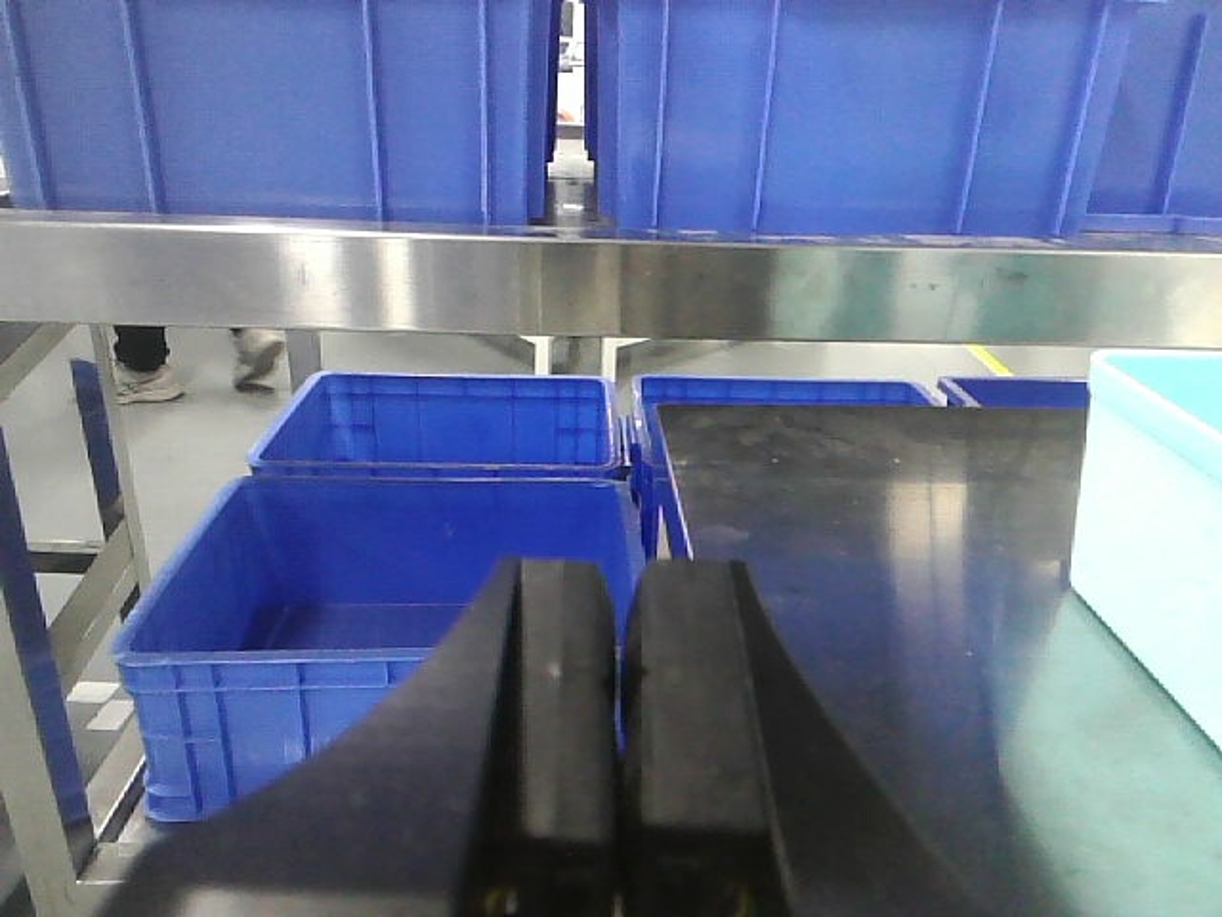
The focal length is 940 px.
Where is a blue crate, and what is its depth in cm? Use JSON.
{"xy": [312, 591], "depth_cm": 104.5}
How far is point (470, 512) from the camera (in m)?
1.019
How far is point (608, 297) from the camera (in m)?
0.569
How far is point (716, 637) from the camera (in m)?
0.099
